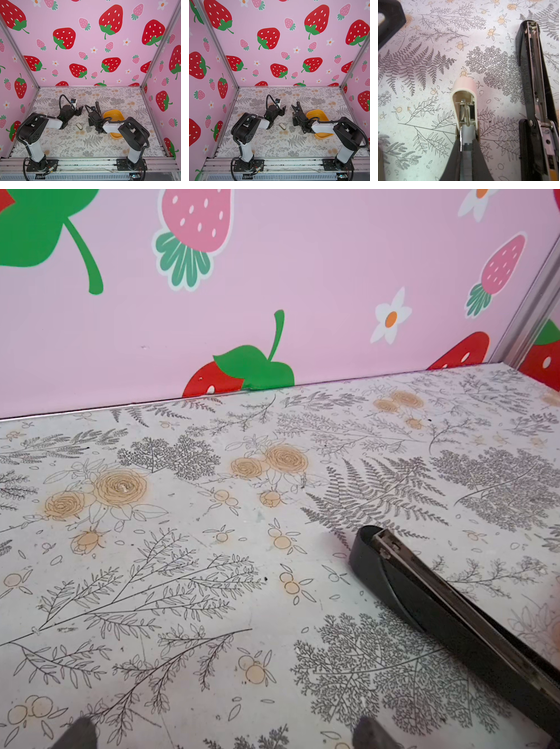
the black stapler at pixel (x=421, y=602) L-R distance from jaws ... 11.5 cm right
